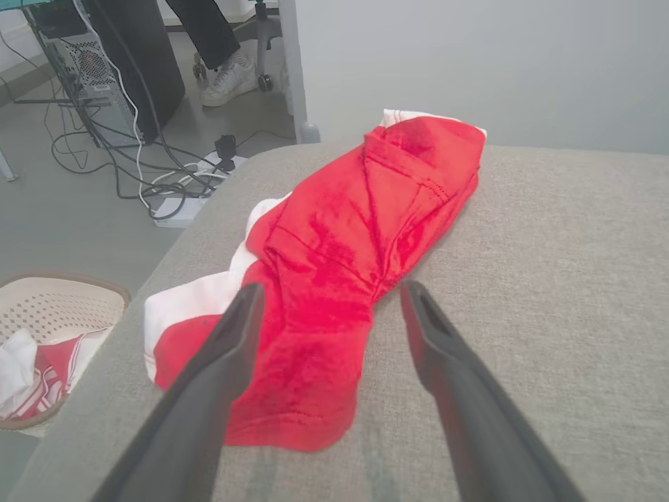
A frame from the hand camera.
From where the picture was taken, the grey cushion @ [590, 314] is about 20 cm away.
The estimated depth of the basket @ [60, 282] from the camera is 59 cm.
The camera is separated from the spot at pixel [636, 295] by 20 cm.
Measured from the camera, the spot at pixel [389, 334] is 20 cm away.
